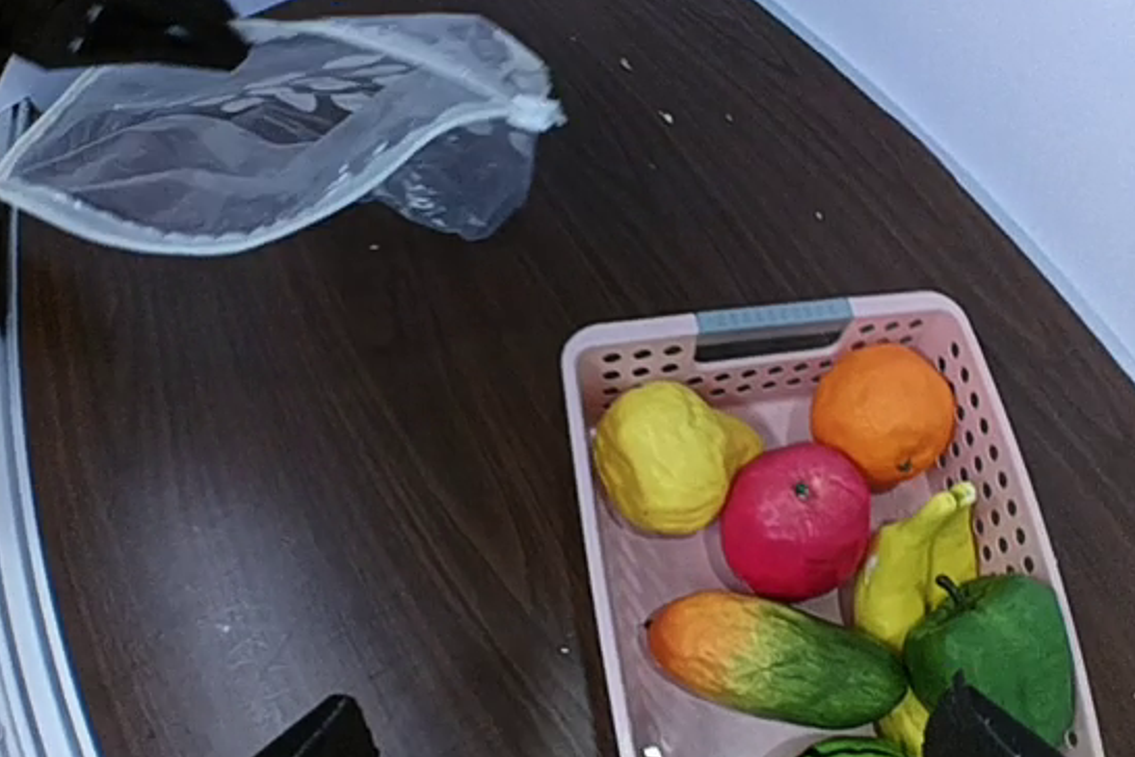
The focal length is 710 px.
If the red apple were pushed directly toward the centre of the photo, which way would it move in the image, left or right?
A. right
B. left
Answer: B
A bar sliding in from the right side of the image would reach which one last, the red apple or the dark green vegetable near (x=998, y=643)?
A. the dark green vegetable
B. the red apple
Answer: B
Would the dark green vegetable near (x=998, y=643) mostly fit inside a crop of the image's left half?
A. yes
B. no
Answer: B
Does hugging the right side of the frame give less or more clearance from the orange-and-green vegetable near (x=772, y=660) than hugging the left side?
A. more
B. less
Answer: B
If you guide a person sharing the camera's view toward the orange-and-green vegetable near (x=772, y=660) by clock directions, with 12 straight ahead, is it closer to 9 o'clock or 3 o'clock?
A. 9 o'clock
B. 3 o'clock
Answer: B
